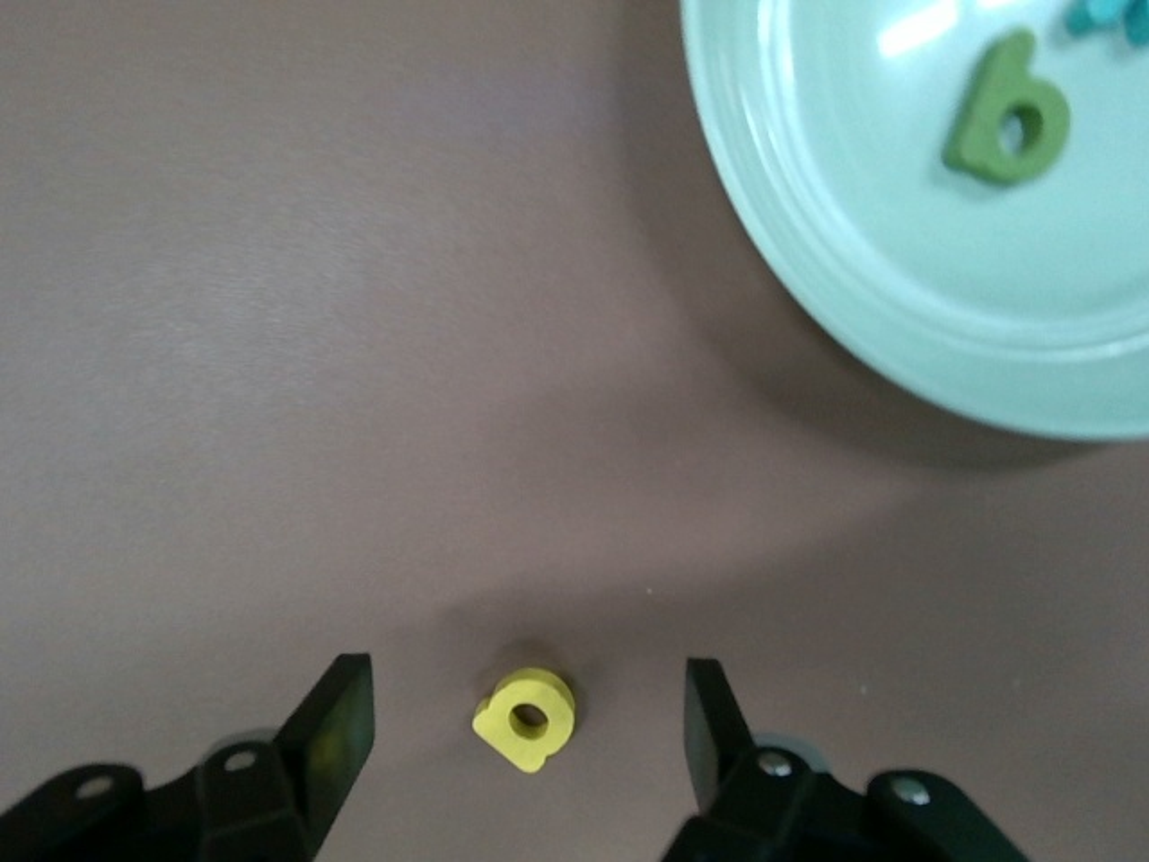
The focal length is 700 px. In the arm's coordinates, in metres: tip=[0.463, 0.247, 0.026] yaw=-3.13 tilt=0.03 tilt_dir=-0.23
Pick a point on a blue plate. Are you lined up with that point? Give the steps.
Blue plate: at (991, 297)
Going straight down, the gripper lands at: (543, 631)
Gap right in the image ≈ 0.117 m
Gap up in the image ≈ 0.092 m
Image right, in the arm's axes = (cos(yaw), sin(yaw)) = (cos(-3.13), sin(-3.13)) = (-1.000, -0.012)
Image up, in the arm's axes = (-sin(yaw), cos(yaw)) = (0.012, -1.000)
Move = gap right × image right + gap up × image up = 0.117 × (-1.000, -0.012) + 0.092 × (0.012, -1.000) = (-0.116, -0.093) m
Target = tip + move = (0.463, 0.247) + (-0.116, -0.093) = (0.347, 0.154) m
Distance to move = √((-0.116)² + (-0.093)²) = 0.149 m
Lined up (within 0.02 m)? 0.149 ≥ 0.02, so no
